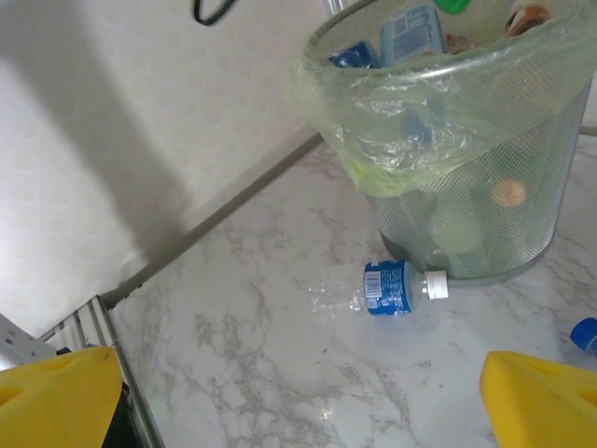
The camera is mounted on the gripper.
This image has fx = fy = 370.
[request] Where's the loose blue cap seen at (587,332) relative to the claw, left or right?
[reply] right
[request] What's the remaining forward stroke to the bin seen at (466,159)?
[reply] 225 mm
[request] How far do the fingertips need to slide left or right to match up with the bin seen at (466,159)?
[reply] 134 mm right
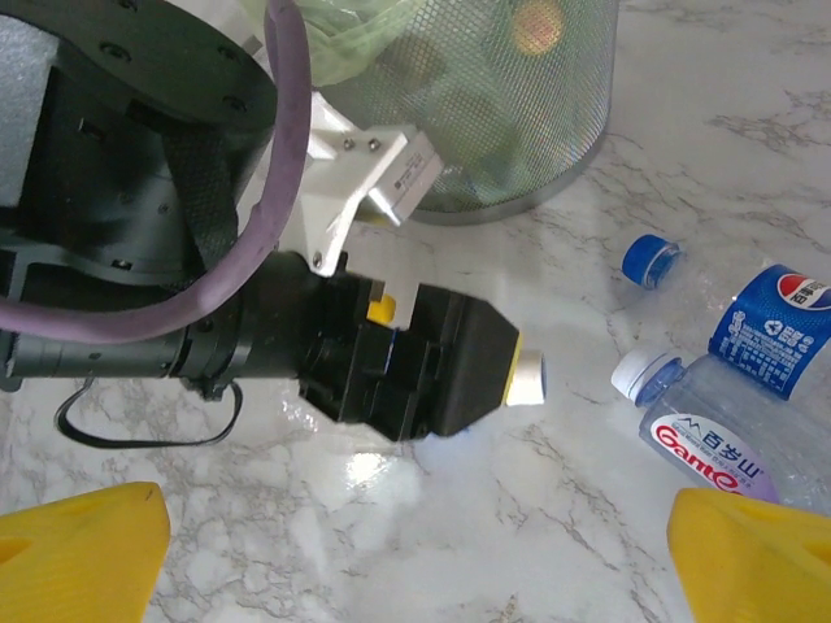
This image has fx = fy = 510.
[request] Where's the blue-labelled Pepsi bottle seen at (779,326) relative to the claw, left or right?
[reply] right
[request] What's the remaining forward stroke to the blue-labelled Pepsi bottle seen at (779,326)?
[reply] 143 mm
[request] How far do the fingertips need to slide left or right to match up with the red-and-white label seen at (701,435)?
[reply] 126 mm right
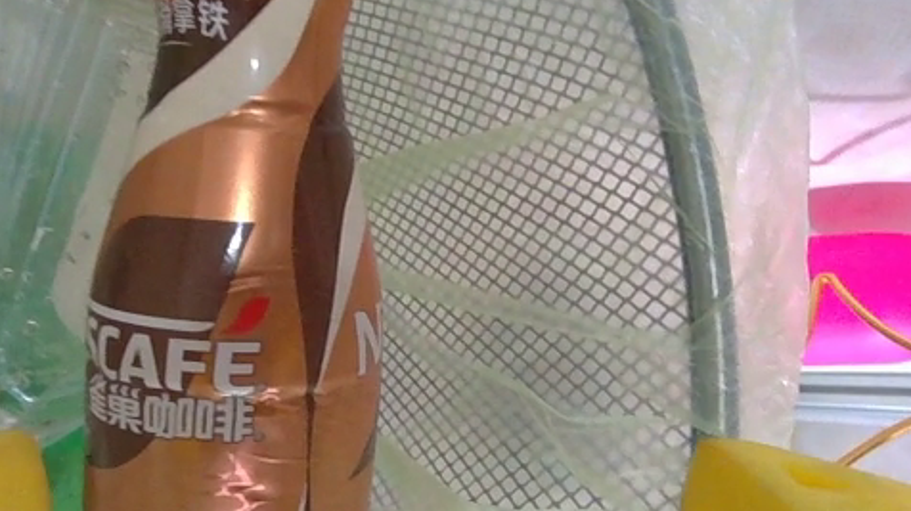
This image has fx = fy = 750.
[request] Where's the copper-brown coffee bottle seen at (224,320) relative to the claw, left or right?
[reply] left
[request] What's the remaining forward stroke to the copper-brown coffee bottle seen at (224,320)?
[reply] 35 mm
